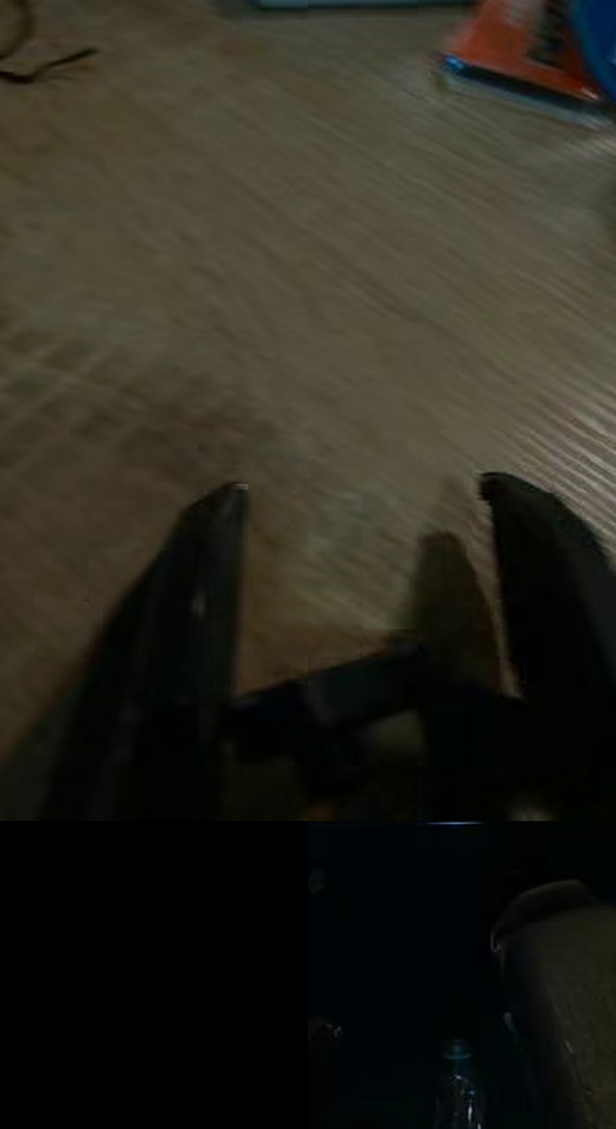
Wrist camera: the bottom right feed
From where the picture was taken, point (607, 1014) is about fifteen centimetres away.
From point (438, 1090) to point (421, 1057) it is three centimetres.
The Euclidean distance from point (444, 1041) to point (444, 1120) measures seven centimetres.
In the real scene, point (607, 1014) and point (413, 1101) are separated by forty-one centimetres, point to point.
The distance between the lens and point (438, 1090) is fifty-four centimetres.
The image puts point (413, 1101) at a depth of fifty-four centimetres.
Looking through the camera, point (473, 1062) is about fifty-three centimetres away.
